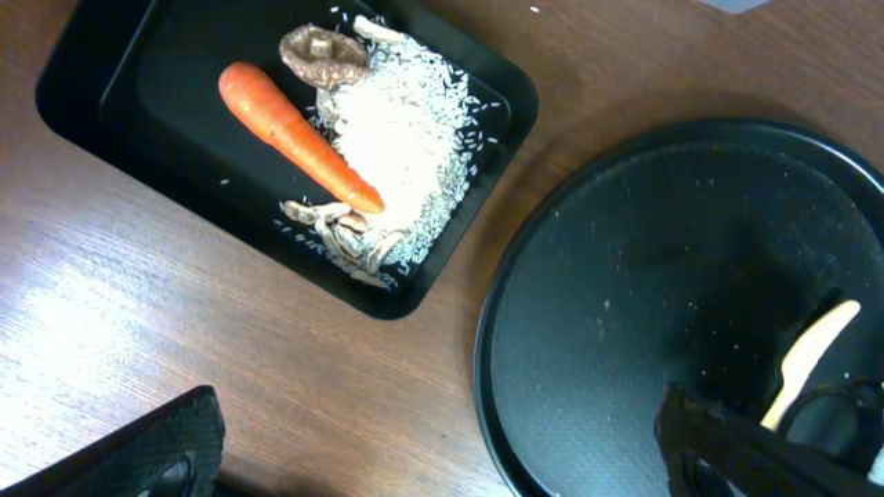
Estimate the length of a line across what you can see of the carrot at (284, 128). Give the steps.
Actual size: about 12.7 cm
Edges: (225, 69), (368, 212)
Apparent size = sqrt((368 - 225)^2 + (212 - 69)^2) = 202 px
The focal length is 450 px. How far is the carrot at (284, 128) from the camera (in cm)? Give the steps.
Depth = focal length * actual size / apparent size = 450 * 12.7 / 202 = 28.3 cm
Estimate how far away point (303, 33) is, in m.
0.289
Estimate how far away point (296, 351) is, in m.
0.342
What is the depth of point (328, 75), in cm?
29.0
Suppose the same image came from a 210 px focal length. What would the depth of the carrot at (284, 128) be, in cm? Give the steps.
Depth = focal length * actual size / apparent size = 210 * 12.7 / 202 = 13.2 cm
